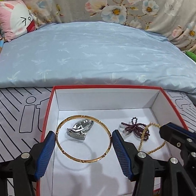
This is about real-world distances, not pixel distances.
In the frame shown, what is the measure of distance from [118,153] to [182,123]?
0.510 feet

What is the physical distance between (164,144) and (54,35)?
2.261ft

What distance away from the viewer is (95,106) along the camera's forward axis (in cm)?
24.5

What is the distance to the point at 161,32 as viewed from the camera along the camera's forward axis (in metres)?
0.887

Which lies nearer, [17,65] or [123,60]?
[17,65]

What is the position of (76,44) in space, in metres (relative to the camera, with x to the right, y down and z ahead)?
(-0.085, -0.224, 0.452)

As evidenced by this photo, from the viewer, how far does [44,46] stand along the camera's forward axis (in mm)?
421

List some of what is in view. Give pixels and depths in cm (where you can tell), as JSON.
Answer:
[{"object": "blue quilt", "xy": [92, 54], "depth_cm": 39.0}, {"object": "pink pillow", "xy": [14, 19], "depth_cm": 47.7}, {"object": "silver watch", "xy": [79, 130], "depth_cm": 19.9}, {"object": "dark purple bead string", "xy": [136, 129]}, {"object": "gold bangle", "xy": [82, 160]}, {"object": "gold chain", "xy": [155, 149]}]

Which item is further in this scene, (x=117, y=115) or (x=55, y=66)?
(x=55, y=66)

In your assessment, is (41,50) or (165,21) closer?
(41,50)

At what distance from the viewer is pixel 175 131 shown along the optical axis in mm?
115

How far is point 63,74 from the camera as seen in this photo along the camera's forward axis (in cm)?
27.8

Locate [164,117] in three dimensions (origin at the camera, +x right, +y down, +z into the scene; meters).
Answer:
(0.146, 0.041, 0.222)

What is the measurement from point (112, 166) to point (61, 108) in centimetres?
15.2

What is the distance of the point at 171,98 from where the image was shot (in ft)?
1.033

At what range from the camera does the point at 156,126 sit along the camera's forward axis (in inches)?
9.19

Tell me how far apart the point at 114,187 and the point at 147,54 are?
52.5 cm

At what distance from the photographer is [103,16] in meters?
0.834
